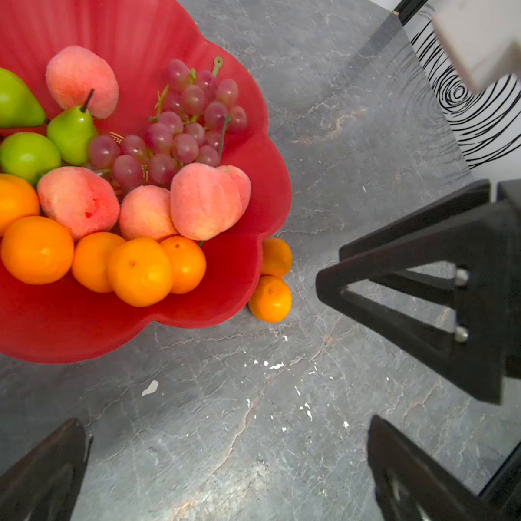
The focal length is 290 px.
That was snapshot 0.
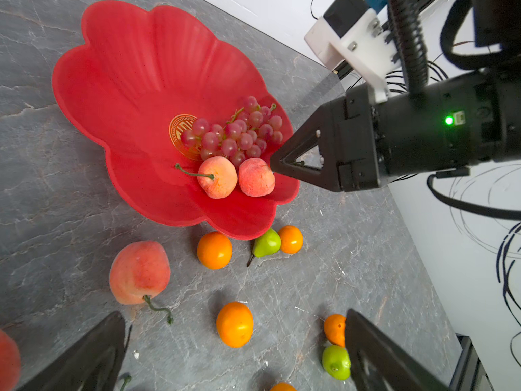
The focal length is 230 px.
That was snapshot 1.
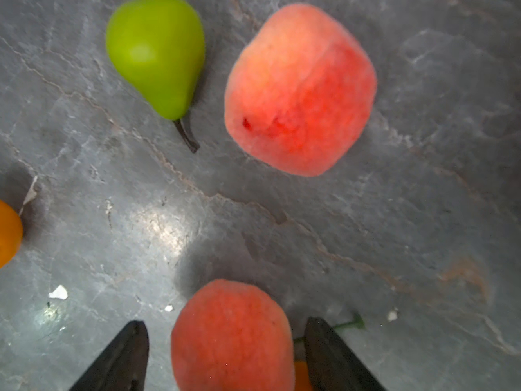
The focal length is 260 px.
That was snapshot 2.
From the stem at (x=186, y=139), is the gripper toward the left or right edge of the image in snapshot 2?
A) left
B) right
B)
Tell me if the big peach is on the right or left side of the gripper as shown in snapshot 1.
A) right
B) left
B)
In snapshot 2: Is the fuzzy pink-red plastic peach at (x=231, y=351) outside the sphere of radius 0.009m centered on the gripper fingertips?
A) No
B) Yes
B)
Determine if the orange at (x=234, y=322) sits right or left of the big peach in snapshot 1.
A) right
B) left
A)
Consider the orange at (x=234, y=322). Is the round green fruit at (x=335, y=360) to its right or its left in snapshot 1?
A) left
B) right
B)
